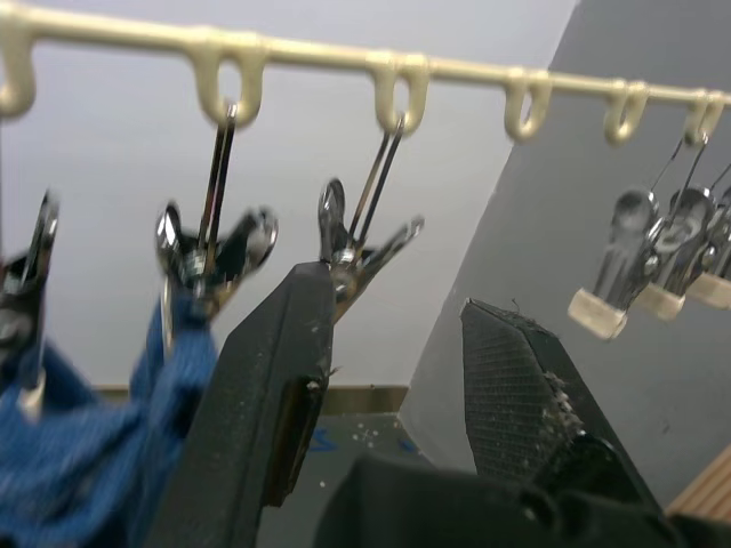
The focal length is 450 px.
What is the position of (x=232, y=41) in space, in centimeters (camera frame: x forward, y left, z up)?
(11.8, 3.6, 6.2)

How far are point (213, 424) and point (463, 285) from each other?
1.01 m

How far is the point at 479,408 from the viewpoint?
8.3 centimetres

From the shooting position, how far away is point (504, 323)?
89 mm

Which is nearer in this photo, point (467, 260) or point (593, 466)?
point (593, 466)

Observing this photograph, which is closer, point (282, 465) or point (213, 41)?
point (282, 465)

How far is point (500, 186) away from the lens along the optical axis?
3.000ft

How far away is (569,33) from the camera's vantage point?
733 millimetres

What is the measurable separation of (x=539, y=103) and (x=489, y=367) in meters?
0.12

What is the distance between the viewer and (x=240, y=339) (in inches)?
2.85

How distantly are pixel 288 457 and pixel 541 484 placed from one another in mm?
38

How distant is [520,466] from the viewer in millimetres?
68

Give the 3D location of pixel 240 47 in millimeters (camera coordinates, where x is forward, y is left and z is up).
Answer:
(119, 34, 61)

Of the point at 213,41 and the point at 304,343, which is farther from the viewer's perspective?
the point at 213,41

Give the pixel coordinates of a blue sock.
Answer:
(109, 452)

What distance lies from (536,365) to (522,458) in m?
0.02

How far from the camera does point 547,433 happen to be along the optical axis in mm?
67

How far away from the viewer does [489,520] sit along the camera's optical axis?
0.163 feet
